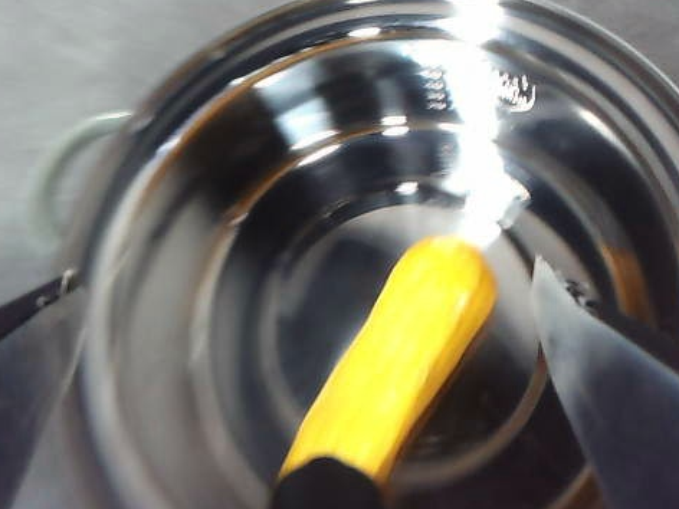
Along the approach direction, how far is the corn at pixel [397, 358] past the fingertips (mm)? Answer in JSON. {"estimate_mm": 86}
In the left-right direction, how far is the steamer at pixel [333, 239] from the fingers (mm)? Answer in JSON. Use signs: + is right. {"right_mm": 10}
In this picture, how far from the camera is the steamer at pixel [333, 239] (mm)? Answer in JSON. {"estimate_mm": 328}
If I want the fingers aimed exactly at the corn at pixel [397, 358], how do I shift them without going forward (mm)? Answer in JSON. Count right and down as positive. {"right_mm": 31, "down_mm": 84}
